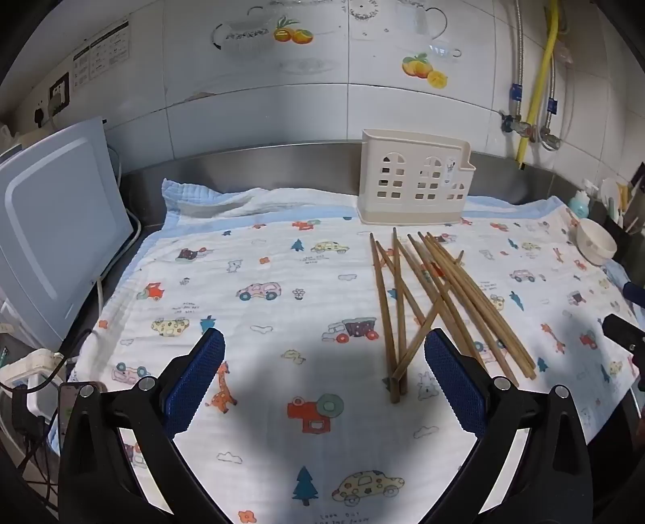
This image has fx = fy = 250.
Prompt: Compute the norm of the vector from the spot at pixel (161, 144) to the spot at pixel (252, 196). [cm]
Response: 22.0 centimeters

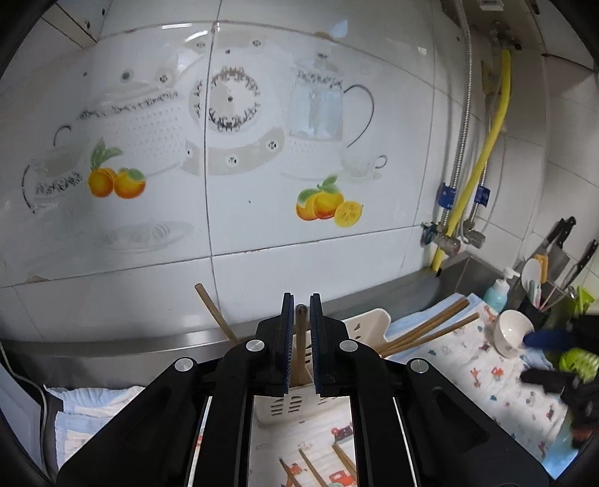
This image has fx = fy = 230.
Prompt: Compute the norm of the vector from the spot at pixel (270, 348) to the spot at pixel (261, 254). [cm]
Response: 19.4 centimeters

